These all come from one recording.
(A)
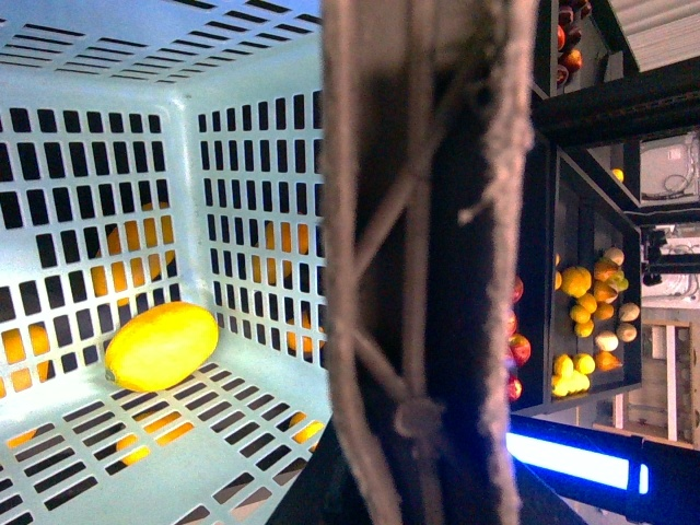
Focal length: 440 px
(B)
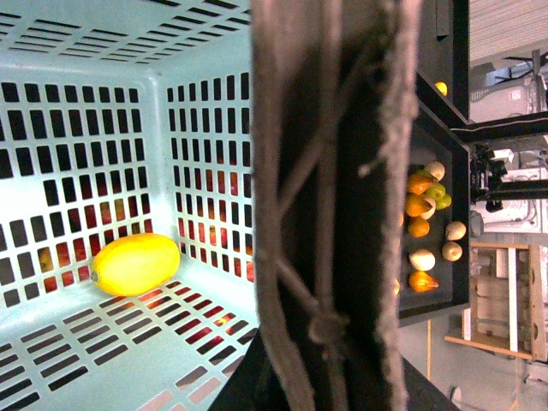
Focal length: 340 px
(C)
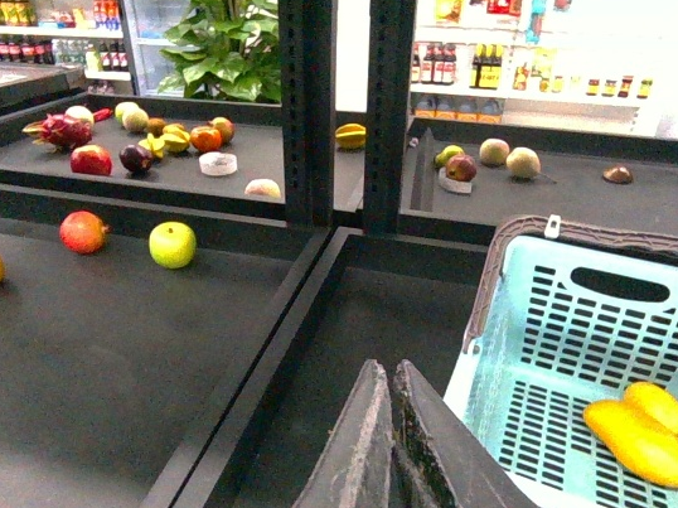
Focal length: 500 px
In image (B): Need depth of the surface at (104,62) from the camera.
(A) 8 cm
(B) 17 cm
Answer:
(B)
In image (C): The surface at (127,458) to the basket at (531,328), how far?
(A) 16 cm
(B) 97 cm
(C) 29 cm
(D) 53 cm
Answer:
(D)
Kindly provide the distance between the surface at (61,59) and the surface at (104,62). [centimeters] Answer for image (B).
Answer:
2 cm.
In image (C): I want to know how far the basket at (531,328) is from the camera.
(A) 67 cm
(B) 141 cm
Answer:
(A)
